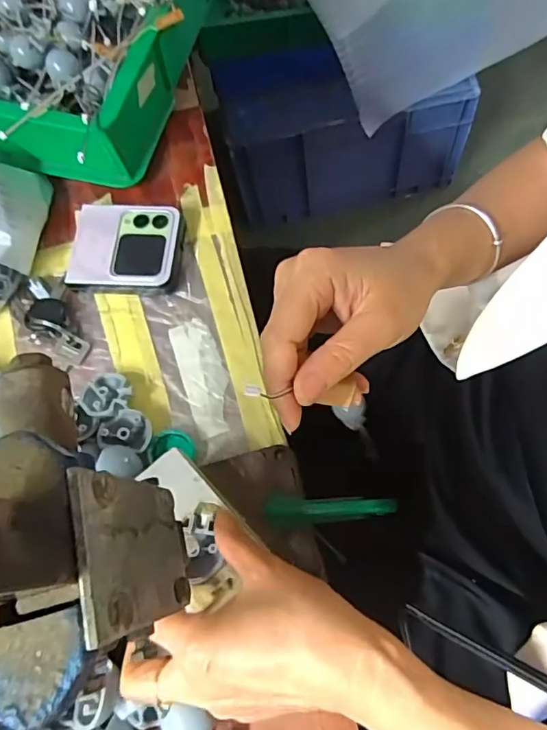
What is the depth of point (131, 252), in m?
0.422
